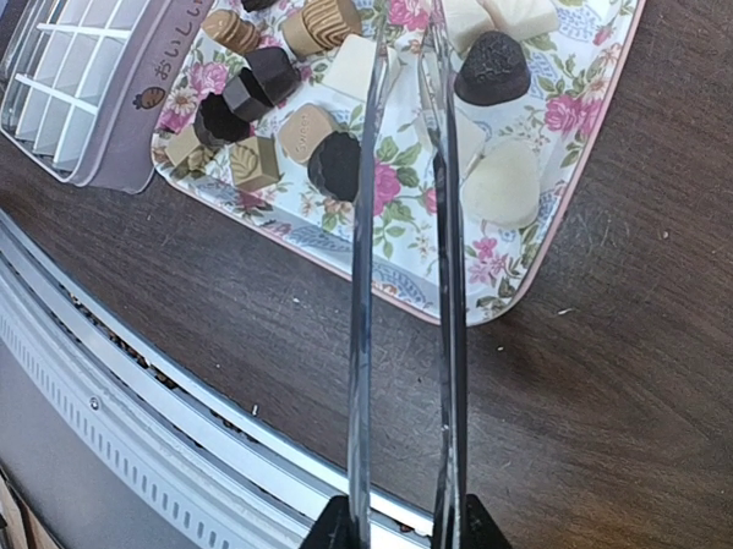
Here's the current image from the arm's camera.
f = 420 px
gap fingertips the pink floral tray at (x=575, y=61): 0.183 m.
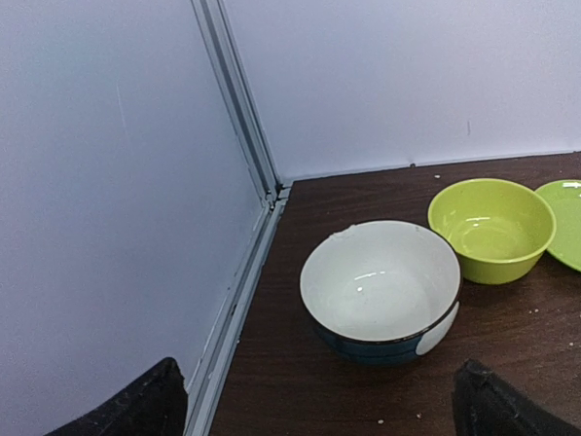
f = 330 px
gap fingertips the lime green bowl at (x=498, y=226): 0.266 m.
